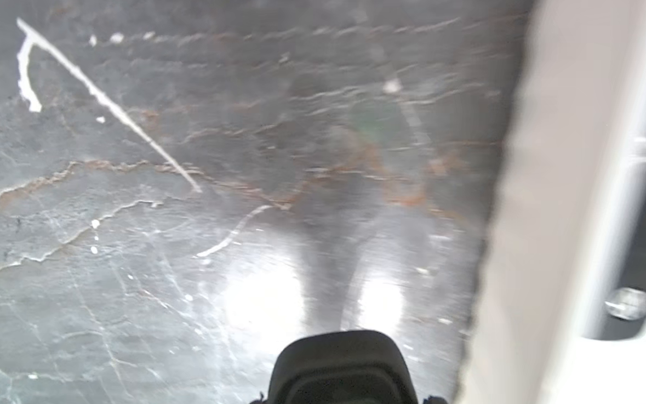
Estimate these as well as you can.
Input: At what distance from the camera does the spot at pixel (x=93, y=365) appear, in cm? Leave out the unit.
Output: 15.4
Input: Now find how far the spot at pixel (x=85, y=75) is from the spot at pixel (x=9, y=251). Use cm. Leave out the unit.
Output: 6.8
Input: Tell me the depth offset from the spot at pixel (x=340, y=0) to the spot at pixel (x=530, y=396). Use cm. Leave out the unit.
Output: -3.4
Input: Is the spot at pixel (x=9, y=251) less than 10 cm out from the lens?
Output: No.
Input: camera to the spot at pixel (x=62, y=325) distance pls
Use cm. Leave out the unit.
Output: 14.9
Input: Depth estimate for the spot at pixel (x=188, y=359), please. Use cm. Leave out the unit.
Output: 15.4
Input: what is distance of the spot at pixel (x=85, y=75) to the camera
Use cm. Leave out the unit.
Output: 12.6
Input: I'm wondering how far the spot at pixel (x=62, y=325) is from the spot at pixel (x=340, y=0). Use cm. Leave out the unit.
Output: 15.3
